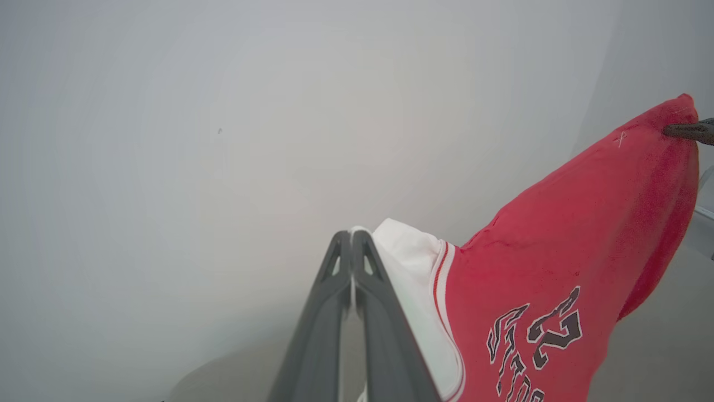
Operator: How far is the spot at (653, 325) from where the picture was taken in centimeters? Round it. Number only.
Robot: 45
